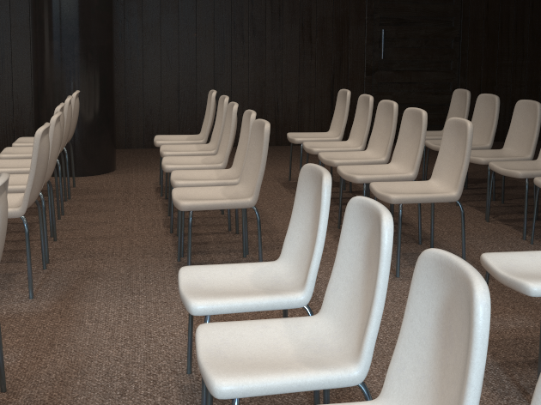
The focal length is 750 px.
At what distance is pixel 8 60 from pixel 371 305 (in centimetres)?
750

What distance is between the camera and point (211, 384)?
208 cm

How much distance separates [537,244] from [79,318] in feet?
10.1

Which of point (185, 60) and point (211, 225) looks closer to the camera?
point (211, 225)

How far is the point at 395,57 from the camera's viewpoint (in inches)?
375

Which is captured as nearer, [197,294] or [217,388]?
[217,388]

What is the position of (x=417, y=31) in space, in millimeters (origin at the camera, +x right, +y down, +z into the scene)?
(1898, -2204, 9510)

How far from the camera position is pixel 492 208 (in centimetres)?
619

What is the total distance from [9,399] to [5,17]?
6.58 m

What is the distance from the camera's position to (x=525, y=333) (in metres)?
3.64

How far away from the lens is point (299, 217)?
3.03m

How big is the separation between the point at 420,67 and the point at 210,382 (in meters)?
8.15

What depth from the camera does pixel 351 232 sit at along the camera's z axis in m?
2.42

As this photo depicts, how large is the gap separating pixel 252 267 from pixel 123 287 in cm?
141

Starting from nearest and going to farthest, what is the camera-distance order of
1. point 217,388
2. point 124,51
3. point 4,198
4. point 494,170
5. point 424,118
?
1. point 217,388
2. point 4,198
3. point 424,118
4. point 494,170
5. point 124,51

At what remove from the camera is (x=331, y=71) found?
370 inches

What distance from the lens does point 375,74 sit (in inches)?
375

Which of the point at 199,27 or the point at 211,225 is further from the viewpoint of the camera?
the point at 199,27

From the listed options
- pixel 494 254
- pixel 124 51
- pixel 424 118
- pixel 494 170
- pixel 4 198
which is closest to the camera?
pixel 4 198

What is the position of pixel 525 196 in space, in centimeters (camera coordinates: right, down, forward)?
(176, -4, 520)

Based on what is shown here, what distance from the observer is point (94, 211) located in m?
5.97

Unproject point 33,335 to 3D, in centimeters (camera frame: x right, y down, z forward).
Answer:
(-109, 61, 357)

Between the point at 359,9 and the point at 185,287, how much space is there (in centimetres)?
715
